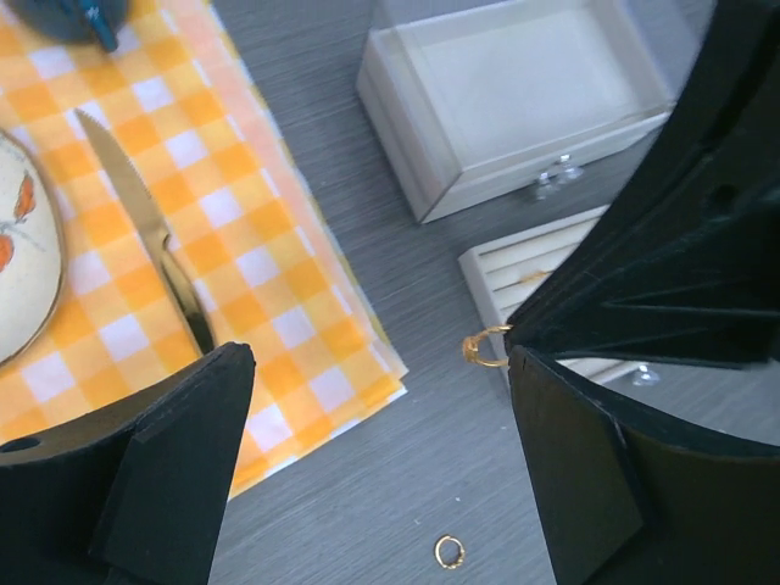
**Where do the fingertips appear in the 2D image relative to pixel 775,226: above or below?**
Below.

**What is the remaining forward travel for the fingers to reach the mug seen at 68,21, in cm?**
27.6 cm.

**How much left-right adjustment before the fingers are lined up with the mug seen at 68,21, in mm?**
218 mm to the left.

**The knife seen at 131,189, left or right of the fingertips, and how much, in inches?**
7.2 in to the left.

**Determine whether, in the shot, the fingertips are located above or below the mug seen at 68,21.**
Below.

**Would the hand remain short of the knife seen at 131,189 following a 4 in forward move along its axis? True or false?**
True.

